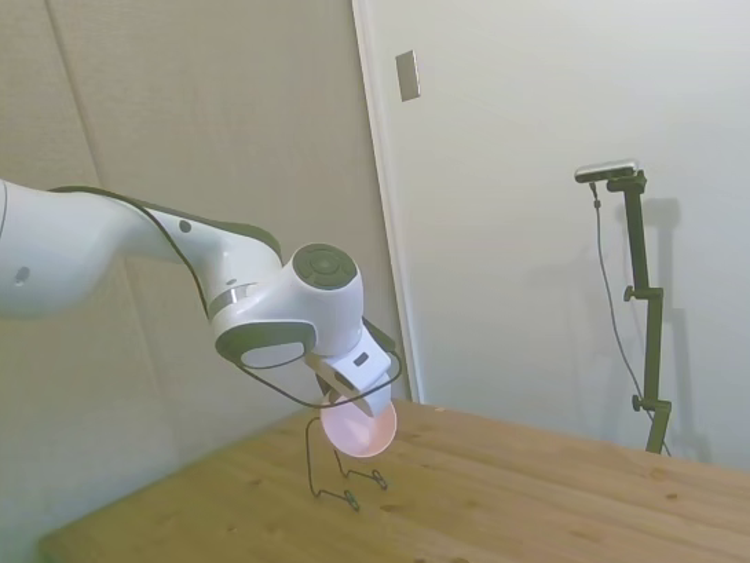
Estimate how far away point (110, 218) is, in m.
0.498
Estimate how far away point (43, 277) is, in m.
0.425
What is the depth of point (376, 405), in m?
0.734
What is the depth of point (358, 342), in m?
0.699
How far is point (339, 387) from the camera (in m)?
0.778
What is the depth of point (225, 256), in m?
0.634
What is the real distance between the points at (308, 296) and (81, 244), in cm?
21.5
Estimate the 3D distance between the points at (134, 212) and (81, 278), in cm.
11.9
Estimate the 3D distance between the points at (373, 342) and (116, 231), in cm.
33.1
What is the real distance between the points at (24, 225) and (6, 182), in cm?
3.9
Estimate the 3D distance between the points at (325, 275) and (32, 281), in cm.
26.0
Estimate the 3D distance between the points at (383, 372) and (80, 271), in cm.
36.5
